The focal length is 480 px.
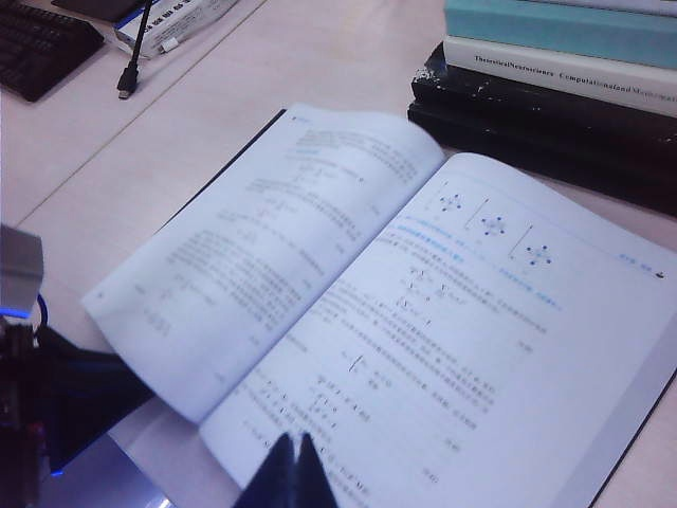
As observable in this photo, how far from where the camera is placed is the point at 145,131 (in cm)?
53.7

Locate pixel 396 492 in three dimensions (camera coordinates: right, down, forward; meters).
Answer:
(0.026, 0.120, 0.241)

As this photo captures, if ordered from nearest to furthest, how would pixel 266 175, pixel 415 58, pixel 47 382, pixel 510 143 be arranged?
pixel 47 382
pixel 510 143
pixel 266 175
pixel 415 58

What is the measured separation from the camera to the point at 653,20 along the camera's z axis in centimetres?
27.3

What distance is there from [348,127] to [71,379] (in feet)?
0.91

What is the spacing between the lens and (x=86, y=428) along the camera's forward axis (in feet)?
0.90

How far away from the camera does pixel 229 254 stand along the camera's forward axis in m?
0.35

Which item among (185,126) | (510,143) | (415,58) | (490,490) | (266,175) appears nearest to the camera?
(490,490)

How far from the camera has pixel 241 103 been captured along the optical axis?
516 millimetres

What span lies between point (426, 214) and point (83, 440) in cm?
25.0

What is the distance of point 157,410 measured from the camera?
32.9 cm

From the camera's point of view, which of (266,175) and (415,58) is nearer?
(266,175)

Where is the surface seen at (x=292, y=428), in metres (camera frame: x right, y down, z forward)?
(-0.029, 0.098, 0.270)

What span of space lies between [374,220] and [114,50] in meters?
0.54

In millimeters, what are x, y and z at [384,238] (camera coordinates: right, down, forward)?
(28, -10, 333)

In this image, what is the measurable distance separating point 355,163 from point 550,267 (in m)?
0.16

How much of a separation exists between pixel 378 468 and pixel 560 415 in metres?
0.10

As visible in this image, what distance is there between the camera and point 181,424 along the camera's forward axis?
31.7 centimetres

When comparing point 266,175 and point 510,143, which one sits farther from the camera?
point 266,175

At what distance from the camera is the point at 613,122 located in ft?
1.00

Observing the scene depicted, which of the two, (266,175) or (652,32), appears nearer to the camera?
(652,32)

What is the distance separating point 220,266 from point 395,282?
0.13 meters

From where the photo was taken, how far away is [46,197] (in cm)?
51.8
